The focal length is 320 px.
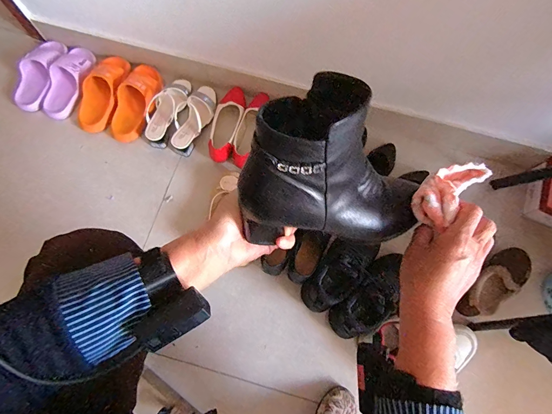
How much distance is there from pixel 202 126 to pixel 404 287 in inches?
30.38

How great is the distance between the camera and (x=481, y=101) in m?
0.908

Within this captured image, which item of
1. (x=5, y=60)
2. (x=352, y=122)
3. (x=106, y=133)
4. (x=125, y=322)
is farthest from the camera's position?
(x=5, y=60)

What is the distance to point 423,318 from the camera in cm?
32.1

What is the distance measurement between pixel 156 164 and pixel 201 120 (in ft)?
0.591

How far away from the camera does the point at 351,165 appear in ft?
1.018

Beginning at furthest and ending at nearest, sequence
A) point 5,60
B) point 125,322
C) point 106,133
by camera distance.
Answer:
point 5,60, point 106,133, point 125,322

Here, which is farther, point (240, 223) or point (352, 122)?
point (240, 223)

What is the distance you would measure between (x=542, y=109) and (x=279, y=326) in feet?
2.822

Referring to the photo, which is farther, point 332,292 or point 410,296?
point 332,292

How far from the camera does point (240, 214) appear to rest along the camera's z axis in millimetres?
348

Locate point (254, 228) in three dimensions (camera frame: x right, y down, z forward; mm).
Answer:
(-24, 24, 356)

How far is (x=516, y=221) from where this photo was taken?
93.0 cm

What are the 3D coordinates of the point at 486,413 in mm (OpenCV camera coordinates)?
(505, 496, 776)

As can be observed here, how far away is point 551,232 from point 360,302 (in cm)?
57.0

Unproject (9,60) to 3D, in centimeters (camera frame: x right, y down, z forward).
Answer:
(-89.1, -48.9, 108.3)

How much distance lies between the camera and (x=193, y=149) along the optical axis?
94.6 centimetres

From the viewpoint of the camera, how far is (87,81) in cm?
95.4

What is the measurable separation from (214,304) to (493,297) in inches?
27.58

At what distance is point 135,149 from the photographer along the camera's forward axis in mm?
937

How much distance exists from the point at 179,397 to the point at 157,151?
2.114ft

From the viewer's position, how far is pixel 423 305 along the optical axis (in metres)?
0.326

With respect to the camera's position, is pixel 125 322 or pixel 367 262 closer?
pixel 125 322
